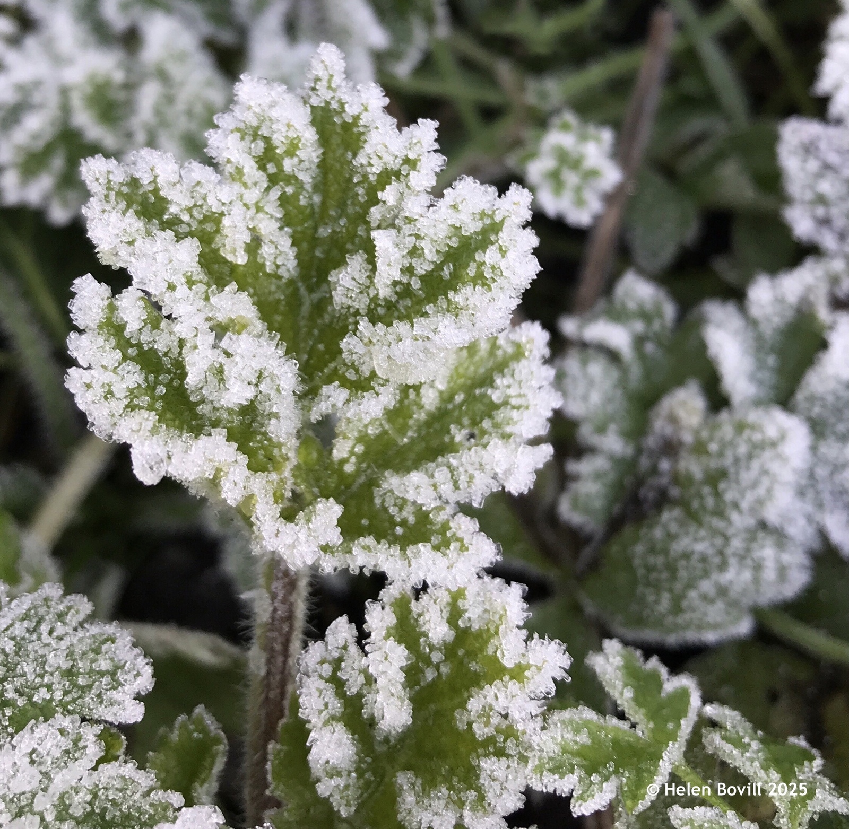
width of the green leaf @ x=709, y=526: 2.7 centimetres
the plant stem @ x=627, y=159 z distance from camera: 15.5 centimetres
